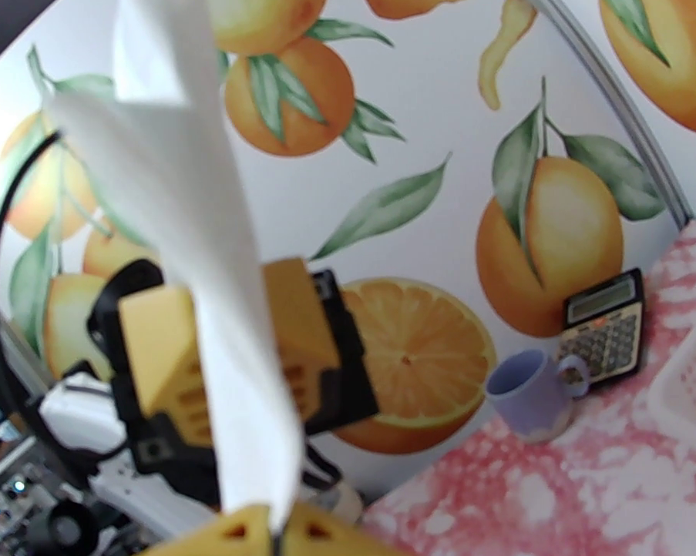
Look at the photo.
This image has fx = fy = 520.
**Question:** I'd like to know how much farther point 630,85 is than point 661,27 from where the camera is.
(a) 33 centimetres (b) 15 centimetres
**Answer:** b

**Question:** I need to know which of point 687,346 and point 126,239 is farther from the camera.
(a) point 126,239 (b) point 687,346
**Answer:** a

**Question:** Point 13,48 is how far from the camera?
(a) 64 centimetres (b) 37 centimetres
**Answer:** a

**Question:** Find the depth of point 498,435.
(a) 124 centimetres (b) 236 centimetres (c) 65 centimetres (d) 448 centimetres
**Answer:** c

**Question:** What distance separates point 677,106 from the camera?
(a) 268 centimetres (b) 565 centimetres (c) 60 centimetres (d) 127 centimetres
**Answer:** c

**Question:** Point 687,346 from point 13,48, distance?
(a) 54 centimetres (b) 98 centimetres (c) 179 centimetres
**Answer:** b

